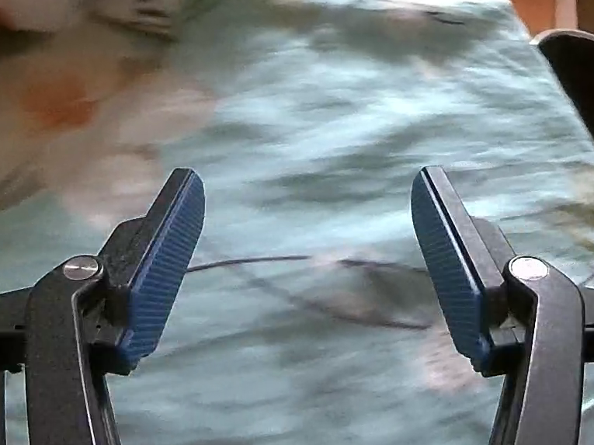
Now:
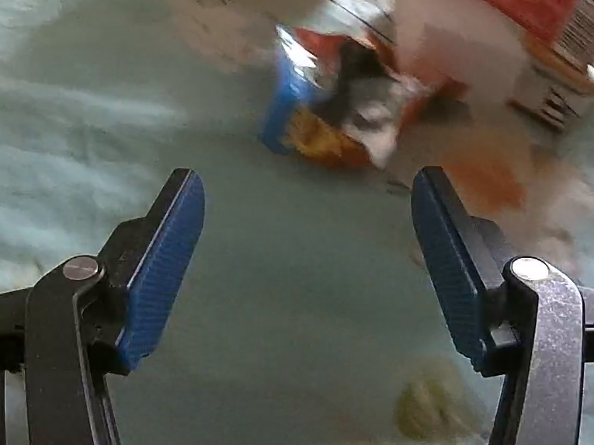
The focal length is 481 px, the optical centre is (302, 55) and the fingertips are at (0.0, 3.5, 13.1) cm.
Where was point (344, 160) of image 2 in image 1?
out of view
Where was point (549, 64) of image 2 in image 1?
out of view
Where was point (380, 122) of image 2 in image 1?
out of view
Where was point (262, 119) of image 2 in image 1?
out of view
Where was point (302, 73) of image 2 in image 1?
out of view
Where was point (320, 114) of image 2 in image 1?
out of view
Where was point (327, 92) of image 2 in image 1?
out of view
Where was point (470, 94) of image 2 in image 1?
[18, 18]
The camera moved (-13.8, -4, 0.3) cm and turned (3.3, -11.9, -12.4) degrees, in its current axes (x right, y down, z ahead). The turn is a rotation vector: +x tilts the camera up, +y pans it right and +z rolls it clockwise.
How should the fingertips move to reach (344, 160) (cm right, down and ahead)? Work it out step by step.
Match in image 1: out of view, so can't triangulate
Estimated depth ≈ 16.4 cm
Right of the camera = (x − centre x) × depth ÷ focal length = (344 − 302) × 16.4 ÷ 481 = 1.4 cm
Down from the camera = (y − centre y) × depth ÷ focal length = (160 − 55) × 16.4 ÷ 481 = 3.6 cm
From the fingertips = (right, down, depth) − fingertips = (1.4, 3.6, 16.4) − (0.0, 3.5, 13.1) = (1.4, 0.1, 3.3) cm
Between the fingers? no
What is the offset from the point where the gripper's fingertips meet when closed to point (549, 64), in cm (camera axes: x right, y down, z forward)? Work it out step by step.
Match in image 1: out of view, so can't triangulate
Estimated depth ≈ 19.1 cm
Right of the camera ≈ 10.8 cm
Down from the camera ≈ 0.4 cm
From the fingertips = (right, down, depth) − fingertips = (10.8, 0.4, 19.1) − (0.0, 3.5, 13.1) = (10.8, -3.1, 6.0) cm
Between the fingers? no
